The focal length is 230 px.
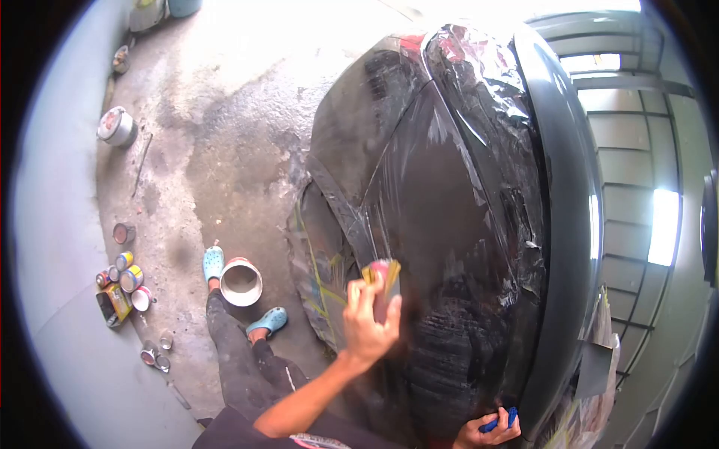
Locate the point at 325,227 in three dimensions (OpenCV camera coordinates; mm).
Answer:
(-116, -5, 657)

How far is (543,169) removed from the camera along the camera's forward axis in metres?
0.230

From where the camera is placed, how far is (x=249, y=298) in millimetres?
926

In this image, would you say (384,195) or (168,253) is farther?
(168,253)

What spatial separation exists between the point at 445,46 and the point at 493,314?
0.415 metres

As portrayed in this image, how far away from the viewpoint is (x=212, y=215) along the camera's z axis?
0.922 m

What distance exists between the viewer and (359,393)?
702mm

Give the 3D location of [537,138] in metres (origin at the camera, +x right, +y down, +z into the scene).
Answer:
(0.226, -0.119, 0.225)

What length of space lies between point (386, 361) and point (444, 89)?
1.711 ft

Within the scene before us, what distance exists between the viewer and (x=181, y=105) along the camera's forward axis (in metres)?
0.718

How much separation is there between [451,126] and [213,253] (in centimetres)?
106.1

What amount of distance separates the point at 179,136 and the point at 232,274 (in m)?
0.722

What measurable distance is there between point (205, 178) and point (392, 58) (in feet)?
3.195

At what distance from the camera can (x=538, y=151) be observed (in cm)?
22.8

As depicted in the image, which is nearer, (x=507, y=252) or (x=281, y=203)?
(x=507, y=252)

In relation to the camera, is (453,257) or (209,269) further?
(209,269)

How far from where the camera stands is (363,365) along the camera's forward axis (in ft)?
1.031

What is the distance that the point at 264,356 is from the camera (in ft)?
2.641

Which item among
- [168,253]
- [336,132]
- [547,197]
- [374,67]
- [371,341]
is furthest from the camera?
[168,253]

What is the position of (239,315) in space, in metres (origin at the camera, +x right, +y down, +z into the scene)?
(-0.622, 0.425, 0.960)

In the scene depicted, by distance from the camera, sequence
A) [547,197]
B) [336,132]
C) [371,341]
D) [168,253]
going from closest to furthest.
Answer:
[547,197]
[371,341]
[336,132]
[168,253]

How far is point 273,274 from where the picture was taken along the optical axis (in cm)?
114.5

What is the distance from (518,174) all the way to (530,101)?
0.374ft
